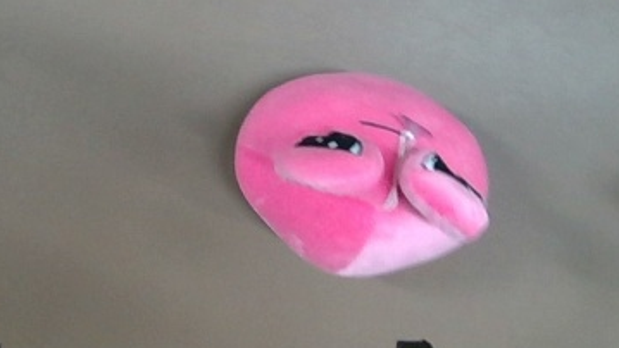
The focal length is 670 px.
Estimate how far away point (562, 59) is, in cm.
53.9
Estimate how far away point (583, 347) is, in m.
0.56
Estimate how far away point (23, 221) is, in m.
0.63
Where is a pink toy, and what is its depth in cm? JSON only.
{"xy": [356, 167], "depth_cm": 37.6}
